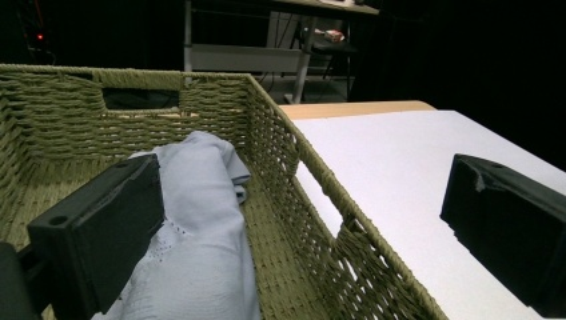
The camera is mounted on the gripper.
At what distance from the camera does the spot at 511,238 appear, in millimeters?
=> 67 mm.
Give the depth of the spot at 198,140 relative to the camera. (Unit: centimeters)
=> 30.9 cm.
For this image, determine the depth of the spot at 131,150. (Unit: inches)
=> 13.6 in.
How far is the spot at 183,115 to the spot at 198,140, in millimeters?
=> 60 mm.
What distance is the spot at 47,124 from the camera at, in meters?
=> 0.298 m.
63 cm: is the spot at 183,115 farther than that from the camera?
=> No.
